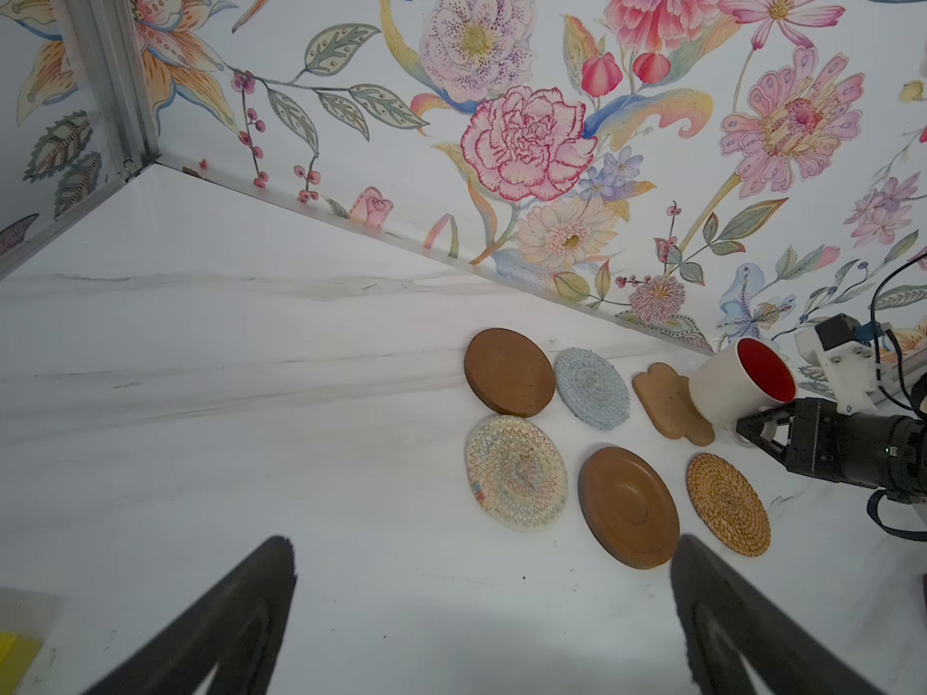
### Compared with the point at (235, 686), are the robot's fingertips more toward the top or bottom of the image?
top

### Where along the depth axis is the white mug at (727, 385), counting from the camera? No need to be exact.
446 mm

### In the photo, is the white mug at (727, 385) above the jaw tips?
yes

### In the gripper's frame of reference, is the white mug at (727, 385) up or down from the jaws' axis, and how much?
down: 158 mm

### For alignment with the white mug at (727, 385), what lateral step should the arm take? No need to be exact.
right: 279 mm

